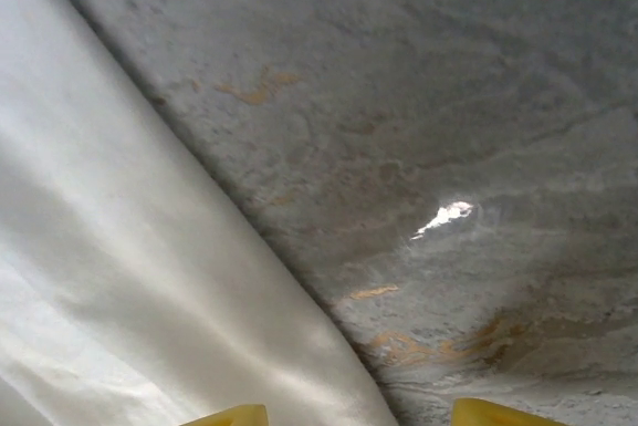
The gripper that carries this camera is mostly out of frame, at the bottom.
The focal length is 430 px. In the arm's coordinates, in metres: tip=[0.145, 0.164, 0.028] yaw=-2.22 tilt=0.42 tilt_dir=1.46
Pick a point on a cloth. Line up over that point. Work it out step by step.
Cloth: at (150, 313)
Spot straight below the gripper: (386, 357)
Offset right in the image ≈ -0.057 m
Offset up in the image ≈ 0.009 m
Image right, in the arm's axes = (cos(yaw), sin(yaw)) = (cos(-2.22), sin(-2.22)) = (-0.605, -0.797)
Image up, in the arm's axes = (-sin(yaw), cos(yaw)) = (0.797, -0.605)
Move = offset right · image right + offset up · image up = -0.057 · (-0.605, -0.797) + 0.009 · (0.797, -0.605) = (0.042, 0.040) m
New position = tip + move = (0.145, 0.164) + (0.042, 0.040) = (0.187, 0.204) m
Distance to move = √(0.042² + 0.040²) = 0.058 m
Lined up before moving (within 0.02 m)? 0.058 ≥ 0.02, so no
